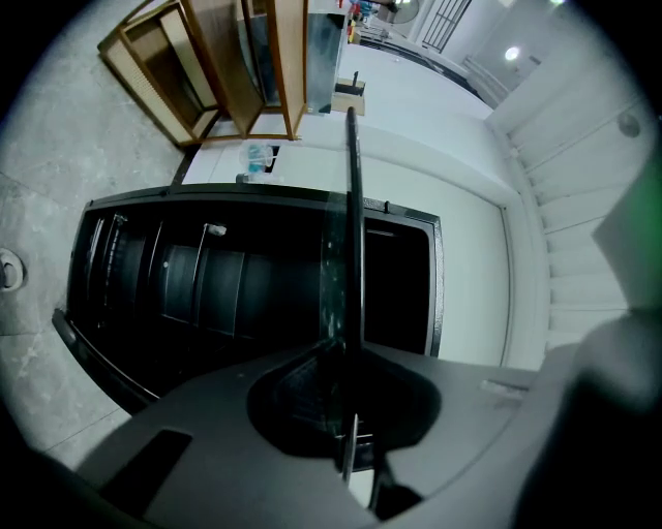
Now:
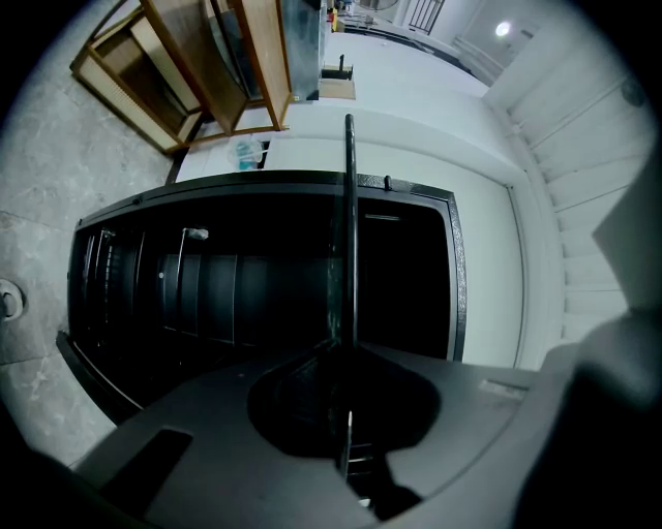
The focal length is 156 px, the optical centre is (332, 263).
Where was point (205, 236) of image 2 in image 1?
[222, 232]
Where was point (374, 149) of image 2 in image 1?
[377, 164]
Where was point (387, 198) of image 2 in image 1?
[385, 219]
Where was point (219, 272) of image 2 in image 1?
[226, 266]
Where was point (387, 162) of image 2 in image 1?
[387, 177]
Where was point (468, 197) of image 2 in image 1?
[461, 216]
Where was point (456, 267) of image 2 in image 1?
[436, 279]
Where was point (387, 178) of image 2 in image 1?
[387, 203]
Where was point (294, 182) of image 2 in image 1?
[314, 199]
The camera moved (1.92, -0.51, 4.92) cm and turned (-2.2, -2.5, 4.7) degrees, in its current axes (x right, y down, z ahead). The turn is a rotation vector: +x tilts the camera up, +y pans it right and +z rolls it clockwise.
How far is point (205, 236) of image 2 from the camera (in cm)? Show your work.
Same point in image 1: (222, 232)
Lens distortion: too large to triangulate
Estimated depth ≈ 26.3 cm
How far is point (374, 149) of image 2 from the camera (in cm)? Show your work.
Same point in image 1: (377, 164)
Lens distortion: too large to triangulate
Estimated depth ≈ 81.1 cm
